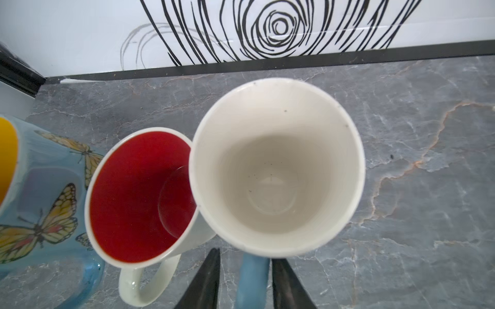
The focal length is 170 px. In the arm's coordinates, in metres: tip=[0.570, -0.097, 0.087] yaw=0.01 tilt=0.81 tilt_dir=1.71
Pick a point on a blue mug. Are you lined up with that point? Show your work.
Blue mug: at (49, 164)
Spot straight below the gripper: (244, 257)
Offset right in the picture ≈ -0.115 m
Offset up in the picture ≈ 0.048 m
Picture right, in the arm's axes = (cos(yaw), sin(yaw)) = (cos(0.01), sin(0.01)) = (1.000, 0.010)
Picture up, in the arm's axes = (-sin(yaw), cos(yaw)) = (-0.010, 1.000)
Move = offset right × picture right + offset up × picture up = -0.115 × (1.000, 0.010) + 0.048 × (-0.010, 1.000) = (-0.115, 0.047) m
Goal = tip + move = (0.570, -0.097) + (-0.115, 0.047) = (0.455, -0.050) m
Distance to move = √((-0.115)² + 0.047²) = 0.124 m
Lined up (within 0.02 m)? 0.124 ≥ 0.02, so no
